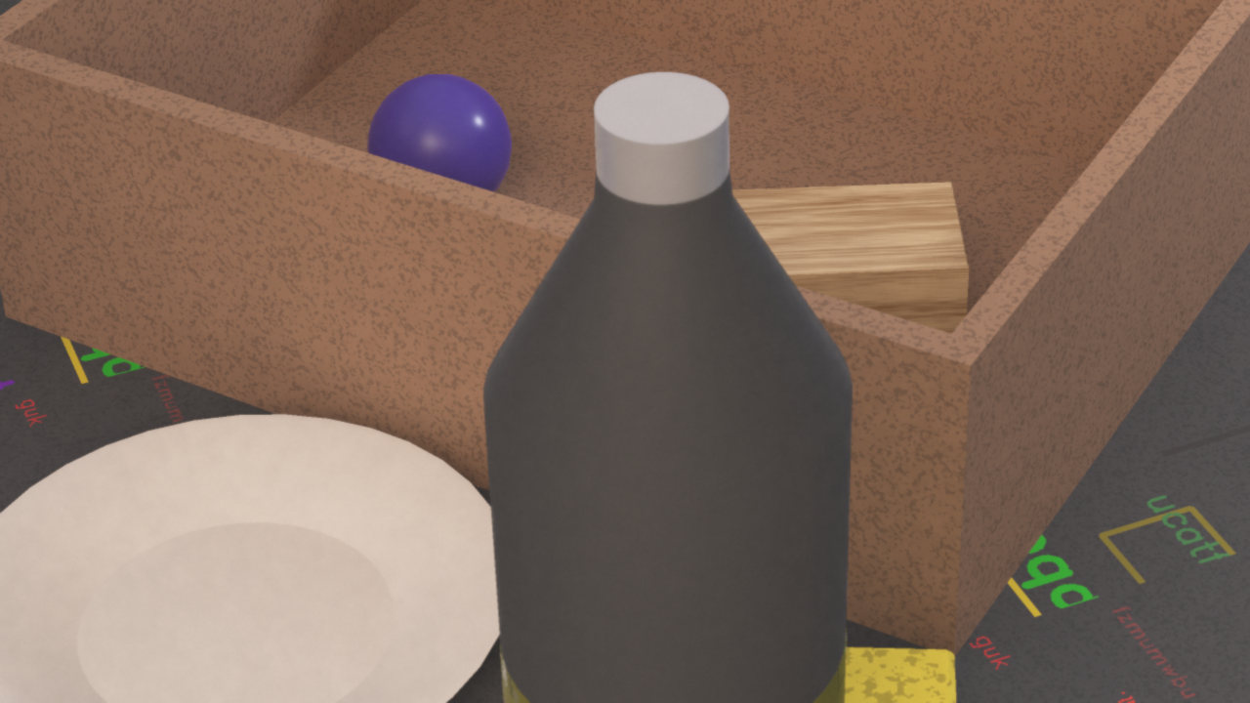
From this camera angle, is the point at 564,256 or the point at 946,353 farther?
the point at 946,353

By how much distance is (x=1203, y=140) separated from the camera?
1043 mm

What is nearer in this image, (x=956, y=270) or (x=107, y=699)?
(x=107, y=699)

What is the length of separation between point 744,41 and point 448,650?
0.390 m

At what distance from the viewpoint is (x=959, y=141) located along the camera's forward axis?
1.202 m

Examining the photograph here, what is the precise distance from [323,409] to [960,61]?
0.312 metres

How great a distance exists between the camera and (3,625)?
37.93 inches

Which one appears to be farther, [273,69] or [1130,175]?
[273,69]

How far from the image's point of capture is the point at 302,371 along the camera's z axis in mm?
1052

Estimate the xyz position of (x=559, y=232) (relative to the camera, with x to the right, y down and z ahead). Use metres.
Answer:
(-0.021, -0.038, 0.950)

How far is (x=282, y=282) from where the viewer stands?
3.383 feet

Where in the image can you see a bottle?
(669,440)

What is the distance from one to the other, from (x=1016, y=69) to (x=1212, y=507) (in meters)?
0.238

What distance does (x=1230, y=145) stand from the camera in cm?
107.8

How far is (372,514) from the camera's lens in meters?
1.011

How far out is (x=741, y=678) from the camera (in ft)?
2.294

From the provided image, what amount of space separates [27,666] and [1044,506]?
34.4 centimetres

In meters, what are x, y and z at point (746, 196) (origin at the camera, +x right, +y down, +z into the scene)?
(0.045, -0.058, 1.090)
